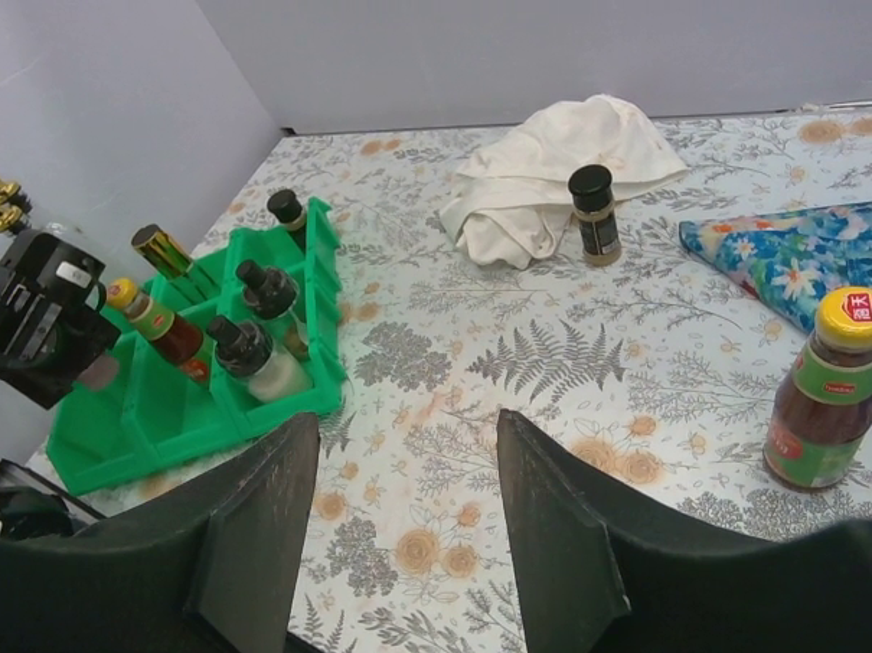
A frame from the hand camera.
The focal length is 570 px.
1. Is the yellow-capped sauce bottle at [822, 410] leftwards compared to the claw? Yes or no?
No
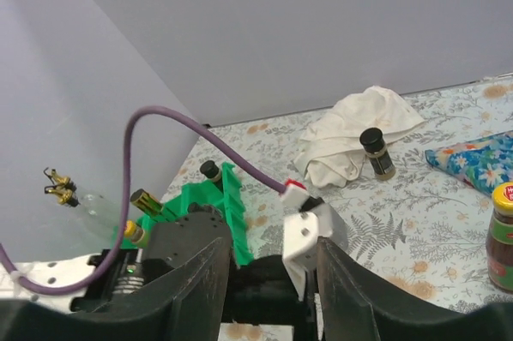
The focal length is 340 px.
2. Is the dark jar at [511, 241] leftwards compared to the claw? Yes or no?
No
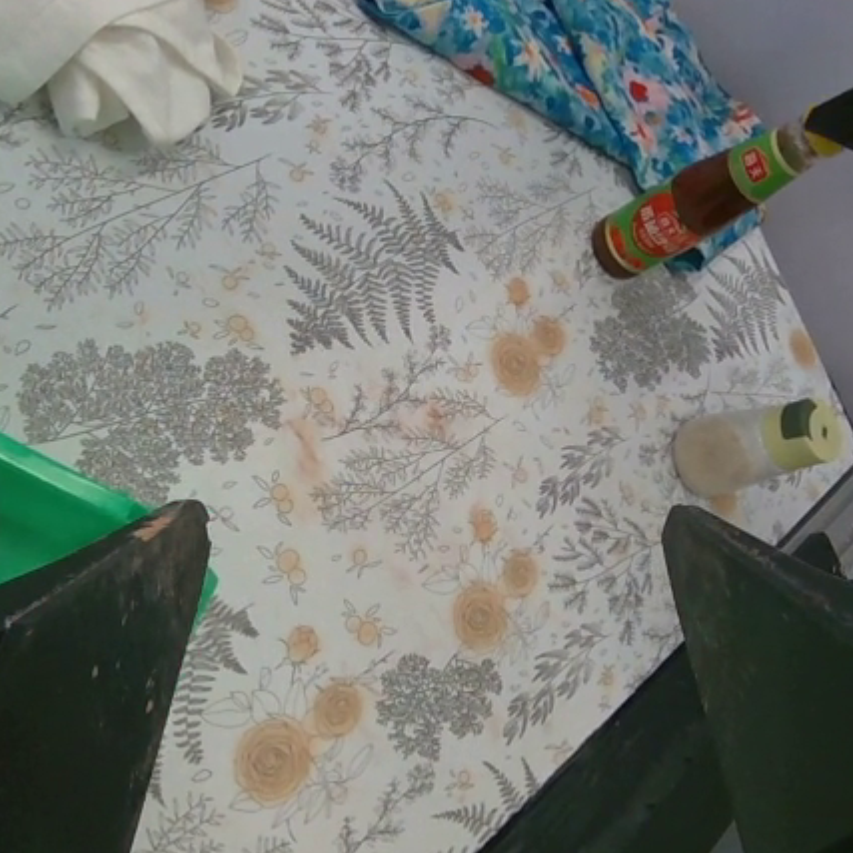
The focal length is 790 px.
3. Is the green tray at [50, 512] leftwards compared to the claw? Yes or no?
Yes
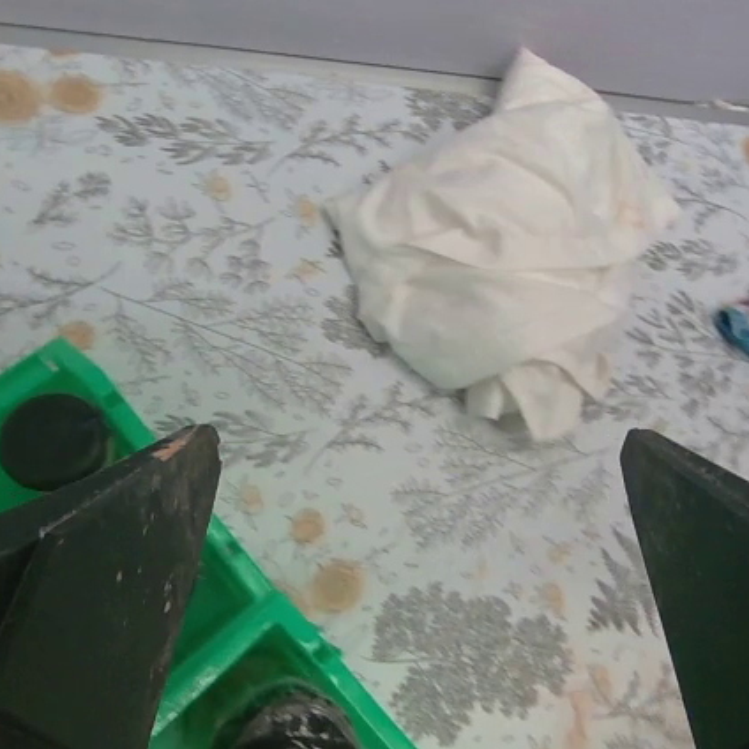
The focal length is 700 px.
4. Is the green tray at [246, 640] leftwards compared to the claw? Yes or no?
Yes
